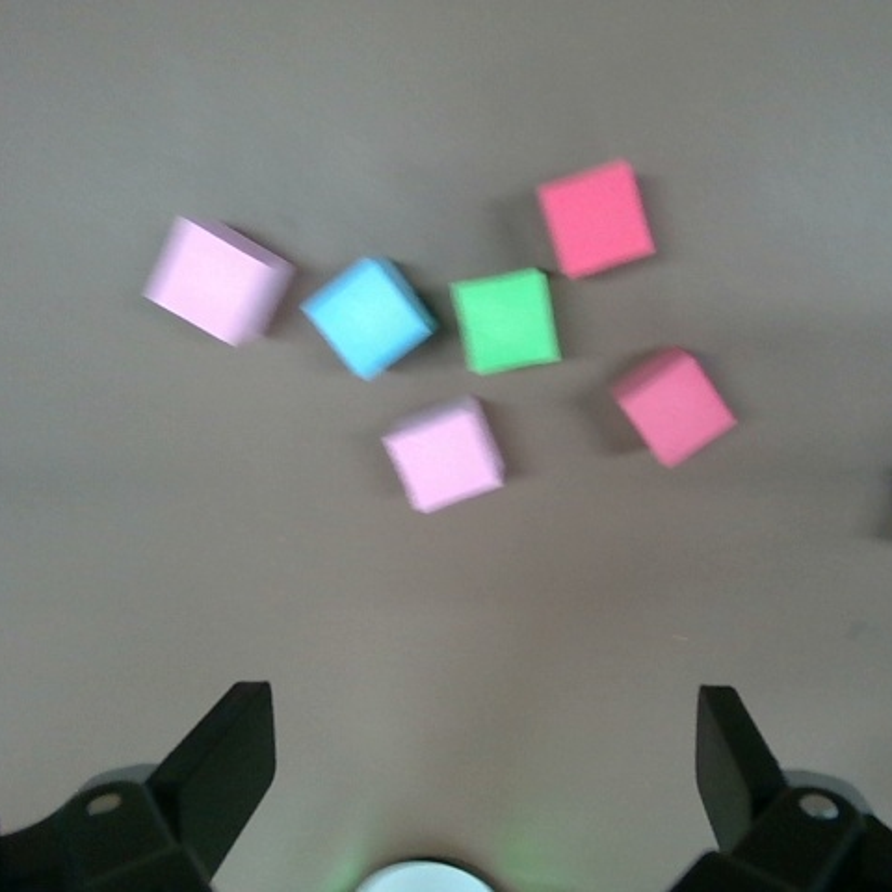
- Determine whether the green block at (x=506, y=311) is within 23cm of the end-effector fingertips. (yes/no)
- No.
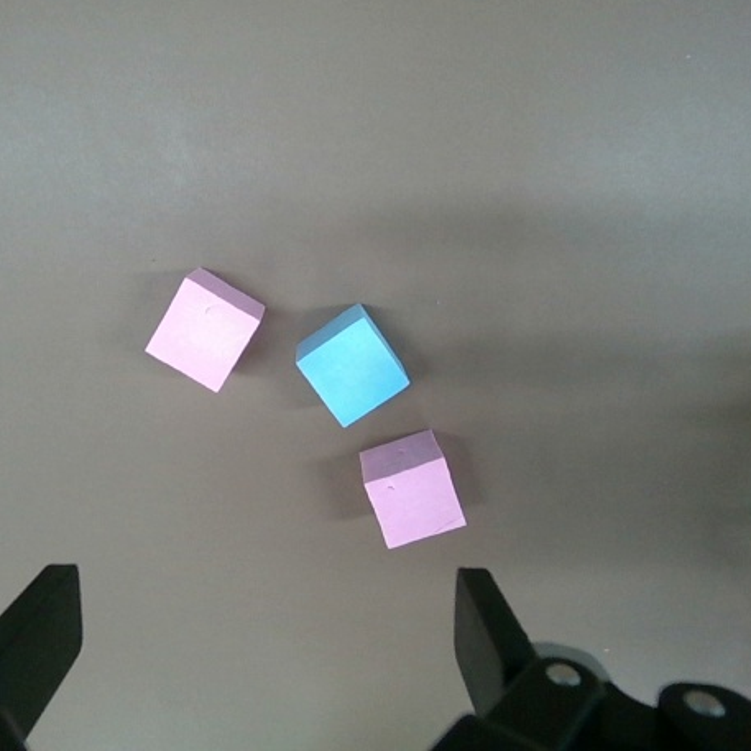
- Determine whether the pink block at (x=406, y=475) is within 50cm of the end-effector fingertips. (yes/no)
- Yes.
